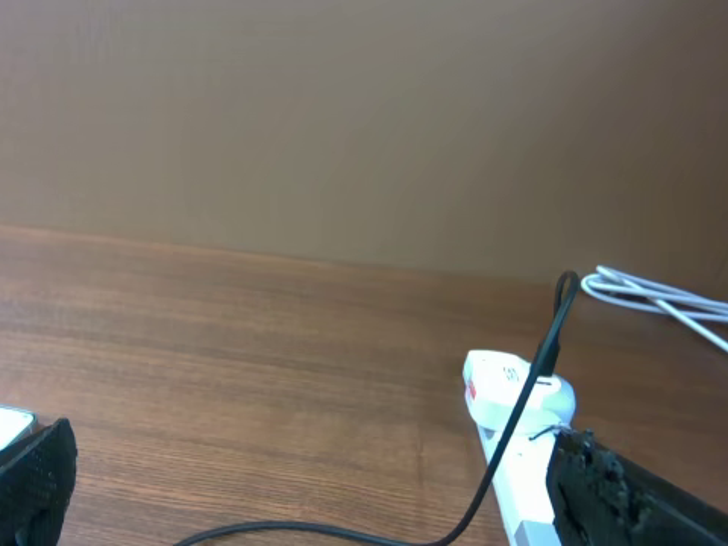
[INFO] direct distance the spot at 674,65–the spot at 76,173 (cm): 69.9
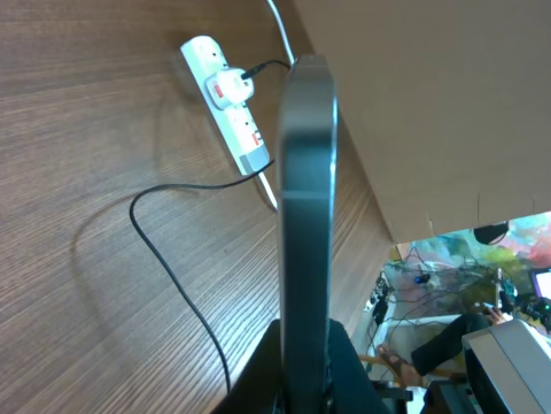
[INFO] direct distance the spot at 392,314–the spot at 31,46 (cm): 248.8
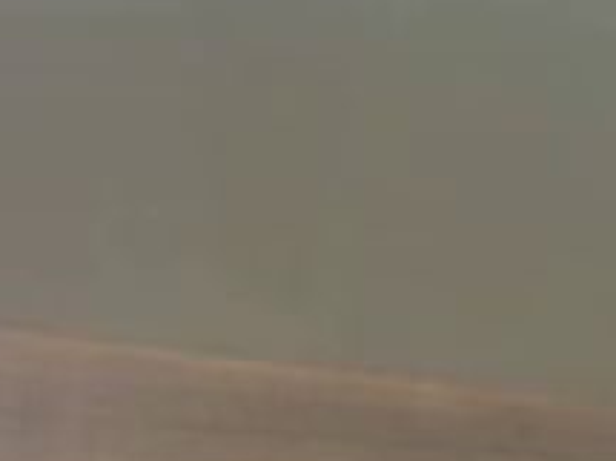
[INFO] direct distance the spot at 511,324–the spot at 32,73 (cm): 33.6
